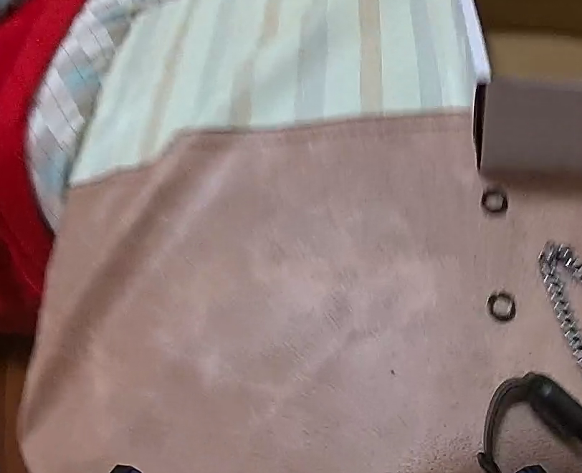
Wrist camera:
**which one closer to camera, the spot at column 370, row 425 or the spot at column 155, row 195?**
the spot at column 370, row 425

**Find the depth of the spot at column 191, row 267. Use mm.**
241 mm

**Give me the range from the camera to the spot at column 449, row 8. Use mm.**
265 mm

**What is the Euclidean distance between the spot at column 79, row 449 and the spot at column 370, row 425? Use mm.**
175 mm

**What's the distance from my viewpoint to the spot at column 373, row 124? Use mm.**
241 mm

